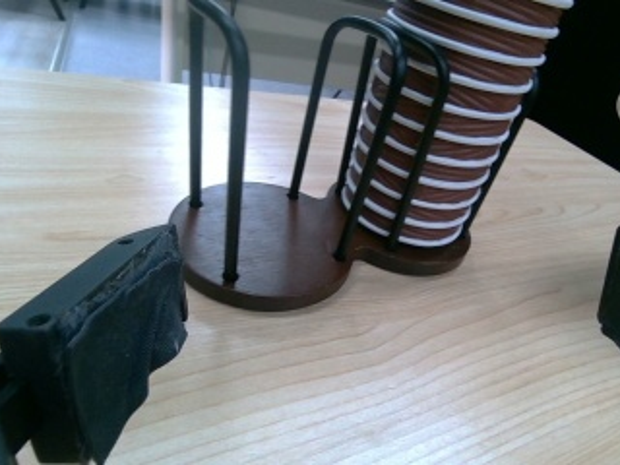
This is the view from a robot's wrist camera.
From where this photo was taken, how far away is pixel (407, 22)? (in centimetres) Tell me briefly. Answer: Measured from the camera, pixel (407, 22) is 20.3 cm away.
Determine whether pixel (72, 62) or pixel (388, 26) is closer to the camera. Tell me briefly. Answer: In the depth comparison of pixel (72, 62) and pixel (388, 26), the closer one is pixel (388, 26).
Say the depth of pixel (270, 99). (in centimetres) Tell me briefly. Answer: The range from the camera to pixel (270, 99) is 46.2 cm.
